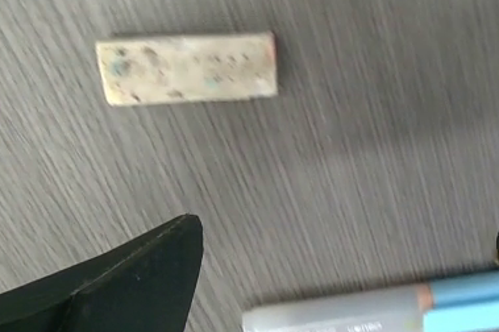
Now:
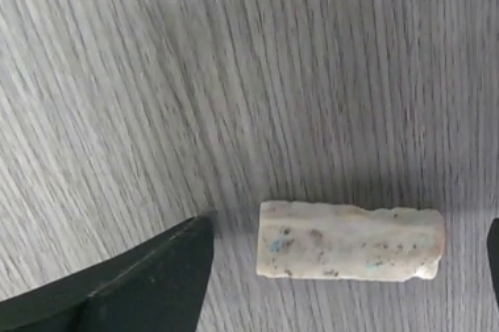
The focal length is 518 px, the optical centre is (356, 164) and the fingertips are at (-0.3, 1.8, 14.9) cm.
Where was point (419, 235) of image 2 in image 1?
[247, 44]
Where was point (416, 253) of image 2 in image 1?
[250, 65]
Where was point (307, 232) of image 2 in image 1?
[141, 51]
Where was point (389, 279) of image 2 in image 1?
[233, 98]
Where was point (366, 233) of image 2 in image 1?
[196, 46]
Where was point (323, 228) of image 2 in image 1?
[155, 46]
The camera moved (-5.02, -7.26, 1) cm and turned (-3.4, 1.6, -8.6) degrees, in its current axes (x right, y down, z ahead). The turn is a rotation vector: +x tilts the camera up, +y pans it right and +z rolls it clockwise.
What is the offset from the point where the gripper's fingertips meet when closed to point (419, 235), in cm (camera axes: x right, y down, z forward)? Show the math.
In image 1: (247, 44)
Lens distortion: small
Corrected for the turn = (247, 44) rotated by (3.4, -1.6, 8.6) degrees = (252, -6)
Disparity in y = -6 − 235 = -241 px
Pixels from centre = -6 − 164 = -170 px
Depth = (focal length × move down − pixels from centre × move ahead) / disparity = (518 × (-7.26) − (-170) × 1) / (-241) = (-3760.68 − (-170)) / (-241) = -3590.68 / (-241) = 14.9 cm
Right of the camera = (x − centre x) × depth / focal length = (419 − 356) × 14.9 / 518 = 1.8 cm
Down from the camera = (y − centre y) × depth / focal length = (235 − 164) × 14.9 / 518 = 2.0 cm
From the fingertips = (right, down, depth) − fingertips = (1.8, 2.0, 14.9) − (-0.3, 1.8, 14.9) = (2.1, 0.2, 0.0) cm
Between the fingers? maybe
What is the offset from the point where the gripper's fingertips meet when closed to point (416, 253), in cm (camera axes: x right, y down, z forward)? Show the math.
In image 1: (250, 65)
Lens distortion: small
Corrected for the turn = (250, 65) rotated by (3.4, -1.6, 8.6) degrees = (252, 16)
Disparity in y = 16 − 253 = -237 px
Pixels from centre = 16 − 164 = -148 px
Depth = (focal length × move down − pixels from centre × move ahead) / disparity = (518 × (-7.26) − (-148) × 1) / (-237) = (-3760.68 − (-148)) / (-237) = -3612.68 / (-237) = 15.2 cm
Right of the camera = (x − centre x) × depth / focal length = (416 − 356) × 15.2 / 518 = 1.8 cm
Down from the camera = (y − centre y) × depth / focal length = (253 − 164) × 15.2 / 518 = 2.6 cm
From the fingertips = (right, down, depth) − fingertips = (1.8, 2.6, 15.2) − (-0.3, 1.8, 14.9) = (2.1, 0.8, 0.3) cm
Between the fingers? maybe
